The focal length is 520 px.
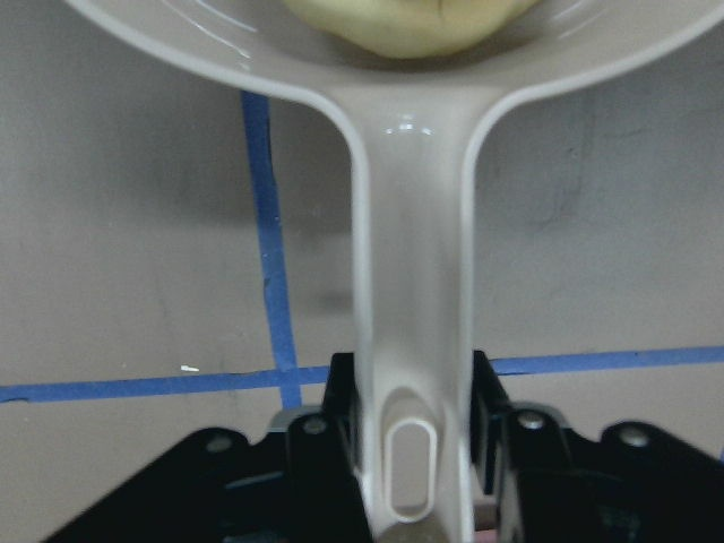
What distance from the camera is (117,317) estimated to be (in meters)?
0.22

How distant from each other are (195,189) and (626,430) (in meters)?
0.17

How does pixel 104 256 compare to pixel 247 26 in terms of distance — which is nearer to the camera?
pixel 247 26

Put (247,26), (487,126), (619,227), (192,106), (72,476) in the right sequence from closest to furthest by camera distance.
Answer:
(487,126)
(247,26)
(192,106)
(619,227)
(72,476)

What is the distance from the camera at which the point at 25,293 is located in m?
0.21

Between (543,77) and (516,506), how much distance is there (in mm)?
108

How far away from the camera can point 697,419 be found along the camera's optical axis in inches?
10.00

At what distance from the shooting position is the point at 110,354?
22.5cm

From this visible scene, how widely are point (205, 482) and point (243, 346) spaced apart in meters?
0.14

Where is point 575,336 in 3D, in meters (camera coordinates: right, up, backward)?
(0.094, -0.030, -0.235)

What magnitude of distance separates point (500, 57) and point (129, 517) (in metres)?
0.15

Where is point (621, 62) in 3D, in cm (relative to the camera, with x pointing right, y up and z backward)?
(6.6, 5.4, -13.6)

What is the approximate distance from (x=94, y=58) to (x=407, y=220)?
0.13 meters

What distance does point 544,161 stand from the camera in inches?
8.21

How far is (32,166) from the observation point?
198mm

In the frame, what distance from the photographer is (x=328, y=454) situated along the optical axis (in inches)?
3.82

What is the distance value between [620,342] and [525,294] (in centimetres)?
5.2

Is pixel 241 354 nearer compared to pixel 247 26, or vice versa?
pixel 247 26

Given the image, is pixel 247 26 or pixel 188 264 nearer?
pixel 247 26

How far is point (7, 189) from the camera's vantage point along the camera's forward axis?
20.0 centimetres

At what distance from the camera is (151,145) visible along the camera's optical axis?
0.649ft

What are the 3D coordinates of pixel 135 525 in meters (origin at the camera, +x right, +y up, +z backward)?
(-0.037, -0.041, -0.083)

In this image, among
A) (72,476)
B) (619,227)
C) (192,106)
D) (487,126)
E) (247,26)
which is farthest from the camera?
(72,476)
